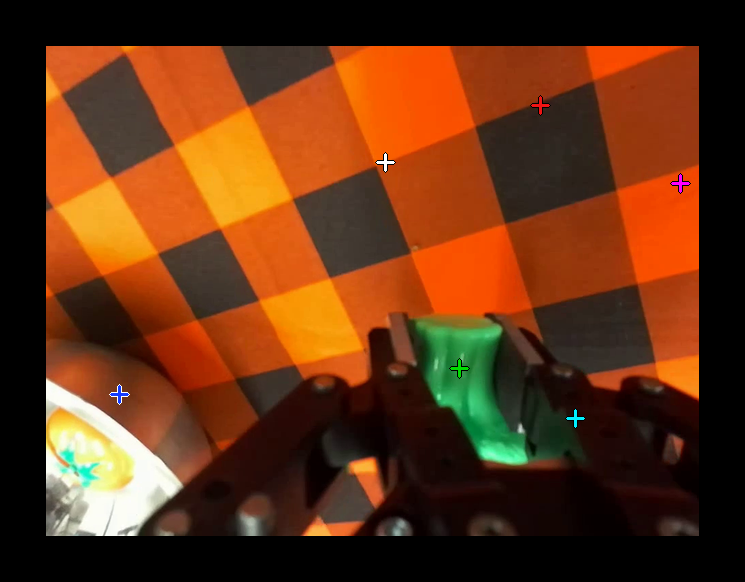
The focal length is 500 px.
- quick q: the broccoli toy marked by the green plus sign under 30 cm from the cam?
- Yep.
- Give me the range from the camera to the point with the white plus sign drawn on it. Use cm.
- Depth: 20.4 cm.
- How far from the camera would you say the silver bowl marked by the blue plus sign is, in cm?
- Looks like 23.0 cm.
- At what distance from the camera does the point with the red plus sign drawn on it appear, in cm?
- Roughly 18.3 cm from the viewpoint.
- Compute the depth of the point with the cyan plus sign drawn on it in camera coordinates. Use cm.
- The camera is 10.4 cm from the point with the cyan plus sign drawn on it.
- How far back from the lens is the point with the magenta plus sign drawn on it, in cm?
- Estimated at 18.5 cm.
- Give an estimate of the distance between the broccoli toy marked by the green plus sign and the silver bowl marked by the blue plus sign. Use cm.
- 16.5 cm
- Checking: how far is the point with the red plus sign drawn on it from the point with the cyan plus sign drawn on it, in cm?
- I get 12.3 cm.
